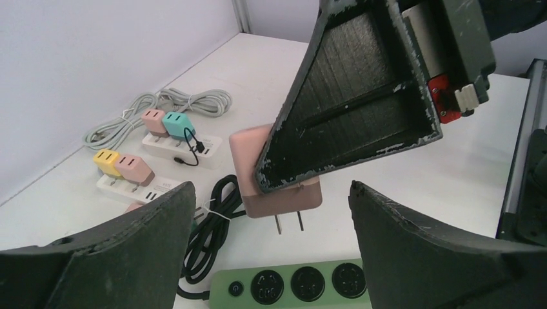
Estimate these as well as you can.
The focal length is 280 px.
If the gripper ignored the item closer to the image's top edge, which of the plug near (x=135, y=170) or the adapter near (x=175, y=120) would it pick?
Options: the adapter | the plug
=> the plug
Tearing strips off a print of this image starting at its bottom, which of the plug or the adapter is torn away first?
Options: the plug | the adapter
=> the plug
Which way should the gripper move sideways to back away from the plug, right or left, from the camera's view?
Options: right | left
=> right
